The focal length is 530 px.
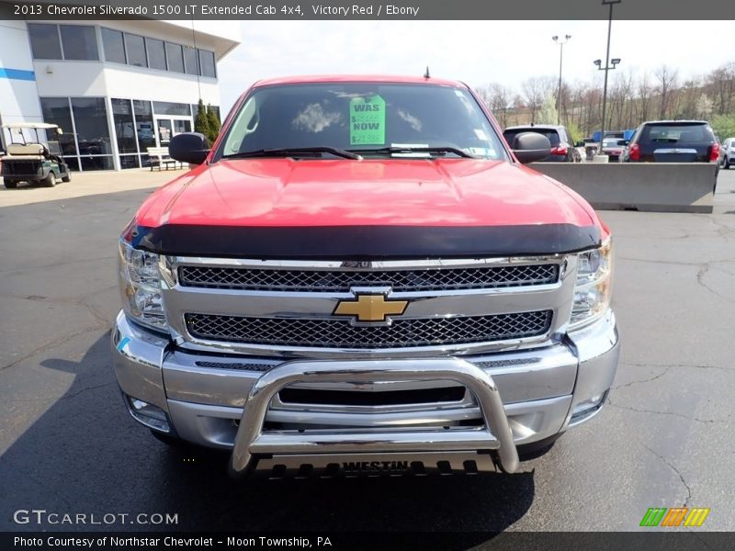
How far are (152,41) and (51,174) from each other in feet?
44.2

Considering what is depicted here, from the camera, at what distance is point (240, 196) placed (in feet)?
6.84

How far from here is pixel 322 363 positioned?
68.7 inches

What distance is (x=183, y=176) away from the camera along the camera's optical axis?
2725mm

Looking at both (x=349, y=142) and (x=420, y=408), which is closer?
(x=420, y=408)

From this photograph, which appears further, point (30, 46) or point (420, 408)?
point (30, 46)

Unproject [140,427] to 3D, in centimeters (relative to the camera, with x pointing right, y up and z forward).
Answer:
(-126, -84, 295)

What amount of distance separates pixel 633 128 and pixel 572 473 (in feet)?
277

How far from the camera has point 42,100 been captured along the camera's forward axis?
81.9ft

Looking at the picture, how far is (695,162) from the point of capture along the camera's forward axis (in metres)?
11.3

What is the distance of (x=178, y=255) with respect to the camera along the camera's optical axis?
72.0 inches

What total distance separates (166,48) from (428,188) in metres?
31.8

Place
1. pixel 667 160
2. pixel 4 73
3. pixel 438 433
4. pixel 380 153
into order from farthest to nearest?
pixel 4 73 > pixel 667 160 > pixel 380 153 > pixel 438 433

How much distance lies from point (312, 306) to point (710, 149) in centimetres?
1215

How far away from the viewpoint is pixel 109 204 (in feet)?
43.2

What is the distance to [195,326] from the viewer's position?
6.27ft

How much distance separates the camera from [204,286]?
6.08 ft

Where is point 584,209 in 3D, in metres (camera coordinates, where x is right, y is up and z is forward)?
(0.86, 0.26, 2.10)

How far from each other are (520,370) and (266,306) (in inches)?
35.5

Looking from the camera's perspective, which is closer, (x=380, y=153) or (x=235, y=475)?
(x=235, y=475)

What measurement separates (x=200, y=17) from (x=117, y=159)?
8.31 m

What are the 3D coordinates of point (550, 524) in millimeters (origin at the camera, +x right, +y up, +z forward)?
(771, -1050, 2238)

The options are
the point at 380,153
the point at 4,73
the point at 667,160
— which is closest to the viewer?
the point at 380,153
